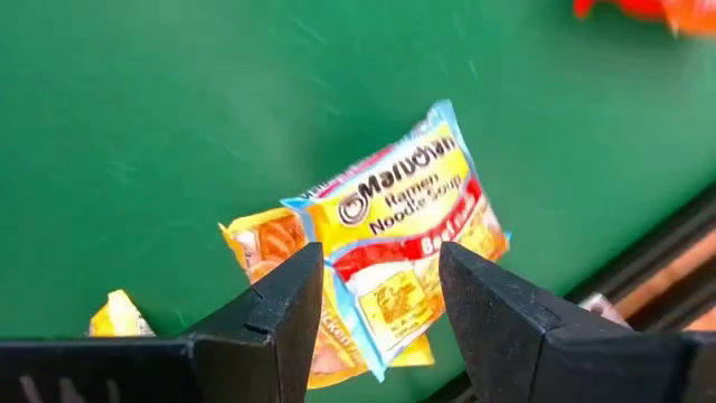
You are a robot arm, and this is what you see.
### Check whether the distance from the camera to the point at 44,125 exceeds 0.1 meters. (yes/no)
Yes

### does the point at 313,129 sit further than 0.2 meters away from the lens
(yes/no)
Yes

### How far back from the lens is the point at 471,52? (Unit: m)
0.257 meters

### Where along the depth axis is the point at 97,222, counting from the camera? (Unit: m)
0.285 meters

### Give me the range from the camera to the point at 264,137. (Unit: m)
0.270 meters

### Now find how far the point at 63,83 is from the point at 508,82. (Unit: m)
0.324 meters

### Please estimate how far the point at 313,129 lies from the point at 44,125. (Unit: m)
0.202 meters

